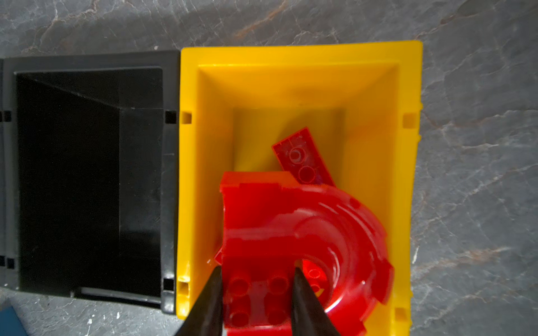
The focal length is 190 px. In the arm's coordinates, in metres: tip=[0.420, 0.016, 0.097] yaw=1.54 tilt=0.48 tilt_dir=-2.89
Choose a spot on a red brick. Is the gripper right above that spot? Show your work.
Red brick: at (302, 156)
Going straight down, the gripper lands at: (255, 275)
Gap right in the image ≈ 0.029 m
Gap up in the image ≈ 0.057 m
Image right, in the arm's axes = (cos(yaw), sin(yaw)) = (cos(1.54), sin(1.54)) = (0.031, 1.000)
Image up, in the arm's axes = (-sin(yaw), cos(yaw)) = (-1.000, 0.031)
Move = gap right × image right + gap up × image up = 0.029 × (0.031, 1.000) + 0.057 × (-1.000, 0.031) = (-0.056, 0.031) m
Goal = tip + move = (0.420, 0.016) + (-0.056, 0.031) = (0.364, 0.047) m
Distance to move = √((-0.056)² + 0.031²) = 0.064 m
Lined up (within 0.02 m)? 0.064 ≥ 0.02, so no
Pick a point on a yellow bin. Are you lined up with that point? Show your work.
Yellow bin: at (300, 53)
Going straight down, the gripper lands at: (255, 275)
Gap right in the image ≈ 0.023 m
Gap up in the image ≈ 0.103 m
Image right, in the arm's axes = (cos(yaw), sin(yaw)) = (cos(1.54), sin(1.54)) = (0.031, 1.000)
Image up, in the arm's axes = (-sin(yaw), cos(yaw)) = (-1.000, 0.031)
Move = gap right × image right + gap up × image up = 0.023 × (0.031, 1.000) + 0.103 × (-1.000, 0.031) = (-0.102, 0.026) m
Goal = tip + move = (0.420, 0.016) + (-0.102, 0.026) = (0.318, 0.042) m
Distance to move = √((-0.102)² + 0.026²) = 0.105 m
Lined up (within 0.02 m)? 0.105 ≥ 0.02, so no
